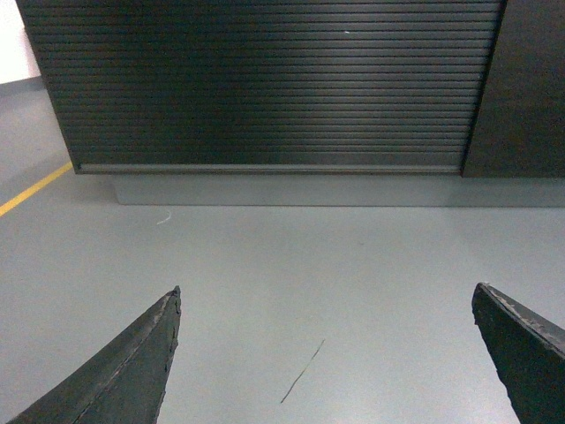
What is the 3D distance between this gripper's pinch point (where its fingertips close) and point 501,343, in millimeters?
46

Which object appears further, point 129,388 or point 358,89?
point 358,89

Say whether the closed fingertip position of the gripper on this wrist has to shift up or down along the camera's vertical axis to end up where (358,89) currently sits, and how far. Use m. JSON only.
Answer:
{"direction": "up", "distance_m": 0.414}

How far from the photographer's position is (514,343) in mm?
81

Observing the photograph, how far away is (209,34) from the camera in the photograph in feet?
3.283

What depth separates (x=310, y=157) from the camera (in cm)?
116.9

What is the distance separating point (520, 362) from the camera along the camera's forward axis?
3.12 inches

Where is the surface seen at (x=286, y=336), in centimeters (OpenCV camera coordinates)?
(-0.6, 26.6, 80.7)

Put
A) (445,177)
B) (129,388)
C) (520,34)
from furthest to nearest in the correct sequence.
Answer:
(445,177) > (520,34) > (129,388)

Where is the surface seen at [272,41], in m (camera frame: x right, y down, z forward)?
(-0.048, -0.510, 1.004)

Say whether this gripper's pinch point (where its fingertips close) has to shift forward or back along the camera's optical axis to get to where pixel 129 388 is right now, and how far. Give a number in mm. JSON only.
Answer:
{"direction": "back", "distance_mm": 24}

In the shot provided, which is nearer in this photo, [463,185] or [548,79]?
[548,79]

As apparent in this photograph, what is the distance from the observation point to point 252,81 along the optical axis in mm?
1060

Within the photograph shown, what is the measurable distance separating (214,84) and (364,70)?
17.58 inches

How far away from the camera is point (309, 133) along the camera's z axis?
113.0 cm

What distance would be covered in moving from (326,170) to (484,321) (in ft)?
3.656

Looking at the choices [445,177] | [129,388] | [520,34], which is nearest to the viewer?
[129,388]

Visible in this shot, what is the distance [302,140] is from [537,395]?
110.7 cm

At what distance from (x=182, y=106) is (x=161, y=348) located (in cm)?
112.9

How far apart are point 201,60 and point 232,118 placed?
0.614ft

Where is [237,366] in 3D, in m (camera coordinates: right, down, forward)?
(-0.109, 0.307, 0.740)

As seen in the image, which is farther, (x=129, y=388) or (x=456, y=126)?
(x=456, y=126)

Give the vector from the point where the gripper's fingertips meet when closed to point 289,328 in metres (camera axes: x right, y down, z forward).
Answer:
(-0.009, 0.231, 0.726)

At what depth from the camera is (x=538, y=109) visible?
1048 millimetres

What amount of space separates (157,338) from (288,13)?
106.8 cm

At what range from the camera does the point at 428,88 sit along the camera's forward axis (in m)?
1.050

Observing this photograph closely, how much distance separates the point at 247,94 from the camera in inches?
42.47
